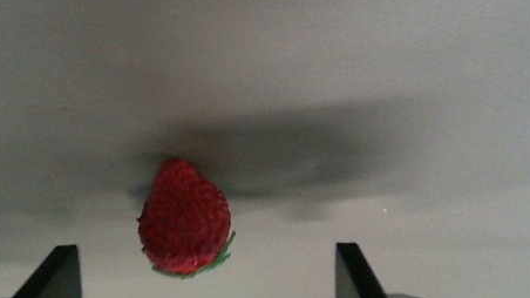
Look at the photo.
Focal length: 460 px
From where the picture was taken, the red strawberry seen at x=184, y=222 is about six inches away.
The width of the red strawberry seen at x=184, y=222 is one inch.
